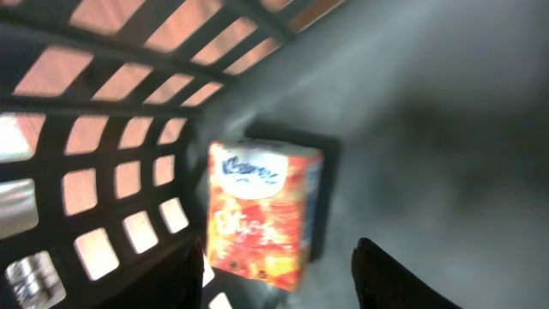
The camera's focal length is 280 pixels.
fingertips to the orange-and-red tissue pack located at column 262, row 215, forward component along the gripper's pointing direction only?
3.6 centimetres
